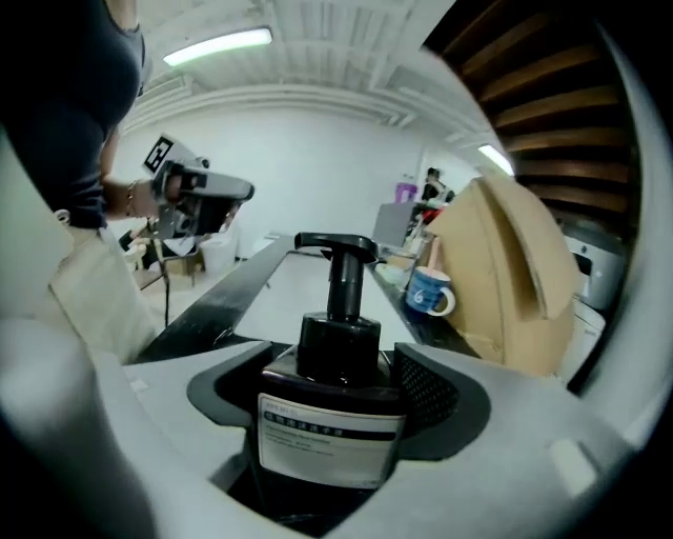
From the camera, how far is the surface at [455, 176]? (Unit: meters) About 2.098 meters.
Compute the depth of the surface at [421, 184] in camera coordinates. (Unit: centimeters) About 220.3 centimeters.
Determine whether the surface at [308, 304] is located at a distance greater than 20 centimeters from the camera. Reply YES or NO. YES.
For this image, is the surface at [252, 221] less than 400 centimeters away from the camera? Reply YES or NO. YES.
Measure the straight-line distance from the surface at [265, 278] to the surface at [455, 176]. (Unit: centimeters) About 323.3 centimeters.
